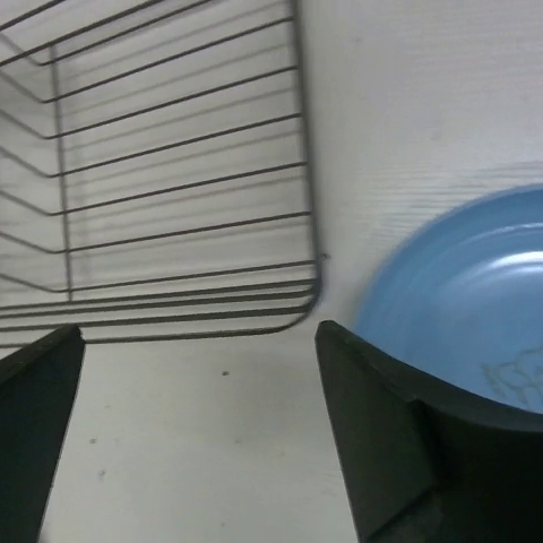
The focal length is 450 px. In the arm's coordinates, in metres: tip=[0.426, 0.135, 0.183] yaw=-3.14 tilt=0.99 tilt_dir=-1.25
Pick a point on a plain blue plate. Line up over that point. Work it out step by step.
Plain blue plate: pixel (470, 304)
Going straight down, the gripper lands at: (311, 313)
Gap right in the image: about 0.089 m
Gap up in the image: about 0.006 m
Image right, in the arm's axes = (cos(yaw), sin(yaw)) = (cos(-3.14), sin(-3.14)) = (-1.000, -0.002)
Image up, in the arm's axes = (-sin(yaw), cos(yaw)) = (0.002, -1.000)
Move = gap right * image right + gap up * image up = 0.089 * (-1.000, -0.002) + 0.006 * (0.002, -1.000) = (-0.089, -0.006) m
Goal = tip + move = (0.426, 0.135) + (-0.089, -0.006) = (0.337, 0.129) m
Length of the move = sqrt((-0.089)^2 + (-0.006)^2) = 0.089 m
Lined up to begin with (within 0.02 m)? 0.089 >= 0.02, so no
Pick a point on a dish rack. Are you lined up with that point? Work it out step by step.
Dish rack: pixel (91, 164)
Going straight down, the gripper lands at: (311, 313)
Gap right in the image: about -0.174 m
Gap up in the image: about 0.119 m
Image right, in the arm's axes = (cos(yaw), sin(yaw)) = (cos(-3.14), sin(-3.14)) = (-1.000, -0.002)
Image up, in the arm's axes = (-sin(yaw), cos(yaw)) = (0.002, -1.000)
Move = gap right * image right + gap up * image up = -0.174 * (-1.000, -0.002) + 0.119 * (0.002, -1.000) = (0.174, -0.119) m
Goal = tip + move = (0.426, 0.135) + (0.174, -0.119) = (0.600, 0.016) m
Length of the move = sqrt(0.174^2 + (-0.119)^2) = 0.211 m
Lined up (within 0.02 m)? 0.211 >= 0.02, so no
